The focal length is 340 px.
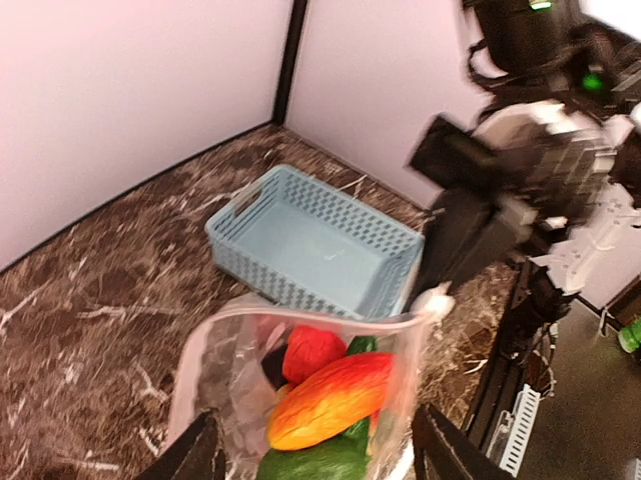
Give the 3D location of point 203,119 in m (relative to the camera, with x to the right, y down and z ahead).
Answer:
(-0.241, -0.273, 0.710)

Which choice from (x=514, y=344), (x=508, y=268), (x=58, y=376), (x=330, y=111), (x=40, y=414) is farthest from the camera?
(x=330, y=111)

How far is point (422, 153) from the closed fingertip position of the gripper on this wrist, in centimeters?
14.1

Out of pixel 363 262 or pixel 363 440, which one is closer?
pixel 363 440

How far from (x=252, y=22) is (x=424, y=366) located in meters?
0.755

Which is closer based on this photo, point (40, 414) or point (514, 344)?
point (40, 414)

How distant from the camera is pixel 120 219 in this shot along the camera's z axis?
0.554 m

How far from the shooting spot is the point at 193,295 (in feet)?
1.606

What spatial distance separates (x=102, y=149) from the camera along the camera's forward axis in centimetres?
52.8

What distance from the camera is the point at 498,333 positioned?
0.547 m

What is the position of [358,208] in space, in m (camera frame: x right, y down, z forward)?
(0.079, -0.057, 0.582)

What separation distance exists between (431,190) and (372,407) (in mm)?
646

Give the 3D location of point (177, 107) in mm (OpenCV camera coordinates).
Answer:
(-272, -272, 626)

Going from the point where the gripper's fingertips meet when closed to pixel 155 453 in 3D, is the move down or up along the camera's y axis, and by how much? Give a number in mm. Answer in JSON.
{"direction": "down", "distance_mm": 199}

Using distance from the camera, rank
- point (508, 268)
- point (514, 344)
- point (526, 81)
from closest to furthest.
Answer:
point (526, 81) → point (514, 344) → point (508, 268)

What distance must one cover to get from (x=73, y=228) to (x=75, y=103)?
22.2 centimetres

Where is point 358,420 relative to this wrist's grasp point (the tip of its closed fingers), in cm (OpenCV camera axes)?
(3.2, 8.1, 14.2)

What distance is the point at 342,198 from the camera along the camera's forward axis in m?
0.586

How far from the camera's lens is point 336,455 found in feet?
0.719

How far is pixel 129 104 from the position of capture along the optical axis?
52.6 centimetres

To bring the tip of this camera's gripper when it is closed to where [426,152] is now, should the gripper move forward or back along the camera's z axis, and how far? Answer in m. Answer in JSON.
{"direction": "forward", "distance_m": 0.077}

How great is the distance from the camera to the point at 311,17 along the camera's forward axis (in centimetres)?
73.0

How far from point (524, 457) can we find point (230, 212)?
60.1 cm

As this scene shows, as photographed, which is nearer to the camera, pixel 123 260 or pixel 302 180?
pixel 123 260

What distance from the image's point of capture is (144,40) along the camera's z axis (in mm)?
473

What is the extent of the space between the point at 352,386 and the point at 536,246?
0.512 feet

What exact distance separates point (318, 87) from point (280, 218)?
0.412 meters
